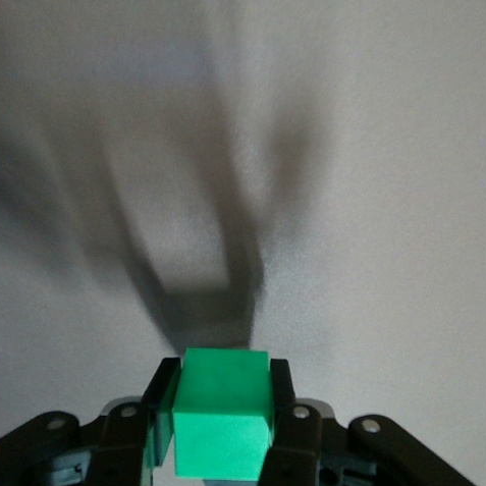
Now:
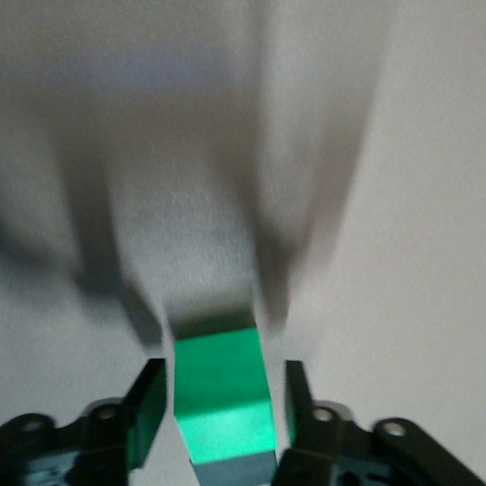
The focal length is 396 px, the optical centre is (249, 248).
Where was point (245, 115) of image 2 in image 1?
[224, 206]
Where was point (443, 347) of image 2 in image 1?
[444, 361]
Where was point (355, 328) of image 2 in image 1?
[355, 352]
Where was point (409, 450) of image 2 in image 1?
on the gripper
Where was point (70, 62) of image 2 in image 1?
[95, 193]
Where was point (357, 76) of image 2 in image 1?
[305, 167]
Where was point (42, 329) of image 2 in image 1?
[99, 376]
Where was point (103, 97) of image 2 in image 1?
[120, 210]
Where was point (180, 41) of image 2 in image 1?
[168, 167]
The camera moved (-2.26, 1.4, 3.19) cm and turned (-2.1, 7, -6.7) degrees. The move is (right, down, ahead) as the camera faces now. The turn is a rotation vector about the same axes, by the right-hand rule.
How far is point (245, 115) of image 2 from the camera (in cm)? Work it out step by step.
In image 1: (224, 206)
Lens distortion: small
Without the rotation = (224, 206) rotated by (2.1, -7, 6.7) degrees = (181, 185)
Shift in y = 185 - 115 = 70 px
Pixels from centre = 185 - 248 = -63 px
Depth = (focal length · move down - pixels from centre · move ahead) / shift = (396 · 1.4 - (-63) · 3.19) / 70 = (554.4 - (-200.97)) / 70 = 755.37 / 70 = 10.8 cm
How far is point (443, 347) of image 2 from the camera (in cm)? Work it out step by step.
In image 1: (444, 361)
Lens distortion: small
Without the rotation = (444, 361) rotated by (2.1, -7, 6.7) degrees = (373, 358)
Shift in x = 373 - 443 = -70 px
Pixels from centre = 373 - 249 = 124 px
Depth = (focal length · move right - pixels from centre · move ahead) / shift = (396 · (-2.26) - 124 · 3.19) / (-70) = (-894.96 - 395.56) / (-70) = -1290.52 / (-70) = 18.4 cm
